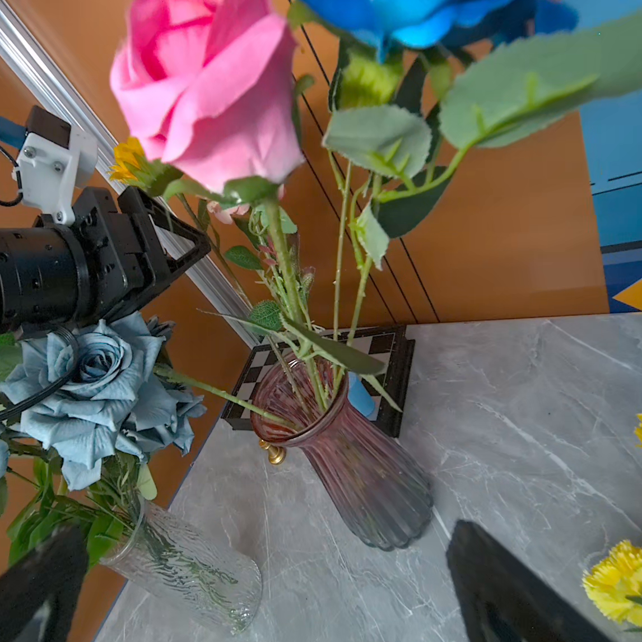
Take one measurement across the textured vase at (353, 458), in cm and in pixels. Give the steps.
Actual size ≈ 22.3 cm
Opposite edges: (268, 372), (424, 530)
Size in pixels = √((424 - 268)² + (530 - 372)²) = 222 px
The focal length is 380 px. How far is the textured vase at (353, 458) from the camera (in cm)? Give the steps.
Distance = focal length × actual size / size in pixels = 380 × 22.3 / 222 = 38.2 cm
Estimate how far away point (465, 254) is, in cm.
49.4
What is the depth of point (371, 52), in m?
0.087
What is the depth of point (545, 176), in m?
0.387
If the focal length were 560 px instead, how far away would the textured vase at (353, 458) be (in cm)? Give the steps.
Distance = focal length × actual size / size in pixels = 560 × 22.3 / 222 = 56.3 cm
